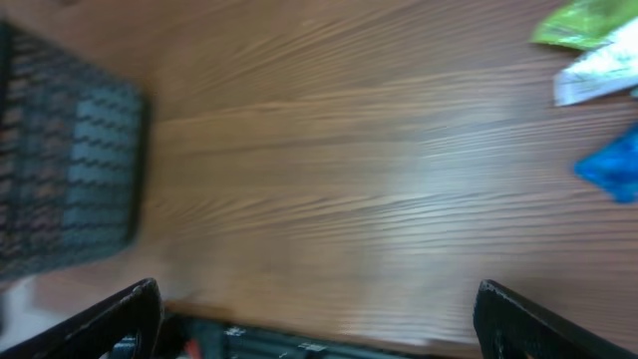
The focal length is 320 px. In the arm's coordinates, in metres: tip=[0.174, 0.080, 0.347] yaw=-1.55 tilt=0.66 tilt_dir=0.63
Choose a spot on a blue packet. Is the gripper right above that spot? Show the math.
Blue packet: pixel (608, 169)
Spot straight below the gripper: (429, 231)
Error right in the picture ~ 0.185 m
Error up in the picture ~ 0.072 m
Picture right, in the arm's axes = (cos(yaw), sin(yaw)) = (cos(-1.55), sin(-1.55)) = (0.021, -1.000)
Picture up, in the arm's axes = (-sin(yaw), cos(yaw)) = (1.000, 0.021)
Move = error right * picture right + error up * picture up = 0.185 * (0.021, -1.000) + 0.072 * (1.000, 0.021) = (0.076, -0.183) m
Target = tip + move = (0.174, 0.080) + (0.076, -0.183) = (0.250, -0.103) m
Length of the move = sqrt(0.076**2 + (-0.183)**2) = 0.198 m
Lined up (within 0.02 m)? 0.198 >= 0.02, so no
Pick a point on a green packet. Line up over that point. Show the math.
Green packet: pixel (576, 28)
Spot straight below the gripper: (429, 231)
Error right in the picture ~ 0.166 m
Error up in the picture ~ 0.233 m
Picture right, in the arm's axes = (cos(yaw), sin(yaw)) = (cos(-1.55), sin(-1.55)) = (0.021, -1.000)
Picture up, in the arm's axes = (-sin(yaw), cos(yaw)) = (1.000, 0.021)
Move = error right * picture right + error up * picture up = 0.166 * (0.021, -1.000) + 0.233 * (1.000, 0.021) = (0.236, -0.161) m
Target = tip + move = (0.174, 0.080) + (0.236, -0.161) = (0.410, -0.081) m
Length of the move = sqrt(0.236**2 + (-0.161)**2) = 0.286 m
Lined up already (within 0.02 m)? 0.286 >= 0.02, so no
